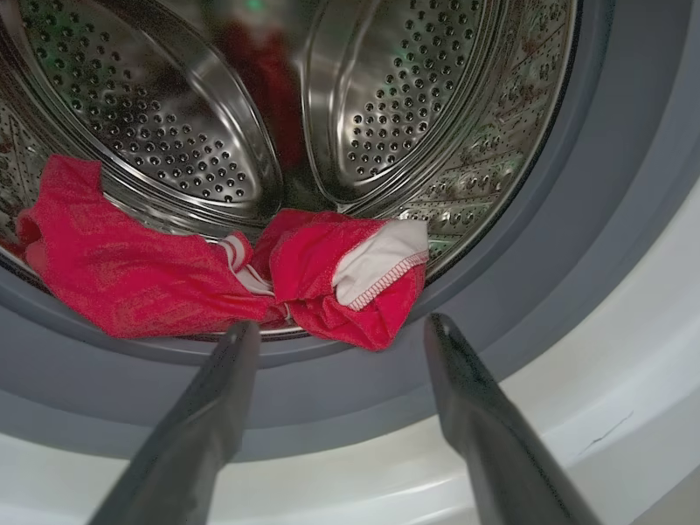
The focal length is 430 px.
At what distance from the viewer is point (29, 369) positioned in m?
0.186

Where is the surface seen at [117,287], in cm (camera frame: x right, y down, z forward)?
(-12.0, 1.3, 21.9)

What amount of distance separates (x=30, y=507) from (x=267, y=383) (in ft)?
0.412

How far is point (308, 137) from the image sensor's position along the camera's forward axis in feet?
1.490

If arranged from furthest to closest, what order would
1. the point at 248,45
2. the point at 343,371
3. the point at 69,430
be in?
the point at 248,45
the point at 343,371
the point at 69,430

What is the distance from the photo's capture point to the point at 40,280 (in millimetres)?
210

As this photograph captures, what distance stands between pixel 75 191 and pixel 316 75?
10.50 inches

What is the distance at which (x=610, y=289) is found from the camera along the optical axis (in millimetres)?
174

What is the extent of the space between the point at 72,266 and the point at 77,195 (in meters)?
0.040

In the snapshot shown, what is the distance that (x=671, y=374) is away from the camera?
0.204 m

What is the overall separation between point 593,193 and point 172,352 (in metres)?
0.218

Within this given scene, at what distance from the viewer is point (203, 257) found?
0.243 m

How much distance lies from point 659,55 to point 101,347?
263 mm

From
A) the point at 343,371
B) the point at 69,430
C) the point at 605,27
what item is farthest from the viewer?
the point at 343,371

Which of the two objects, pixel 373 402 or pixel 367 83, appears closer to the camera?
pixel 373 402

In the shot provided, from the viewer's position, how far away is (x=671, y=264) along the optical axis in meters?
0.172

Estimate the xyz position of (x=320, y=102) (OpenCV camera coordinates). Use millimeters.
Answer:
(-31, -163, 433)

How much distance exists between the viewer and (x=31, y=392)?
0.181 m

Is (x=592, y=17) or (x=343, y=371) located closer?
(x=592, y=17)

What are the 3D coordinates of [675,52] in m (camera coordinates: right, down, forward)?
(0.094, -0.060, 0.118)

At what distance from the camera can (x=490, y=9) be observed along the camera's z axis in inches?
14.69

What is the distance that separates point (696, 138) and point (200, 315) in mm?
234

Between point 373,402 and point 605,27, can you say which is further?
point 373,402
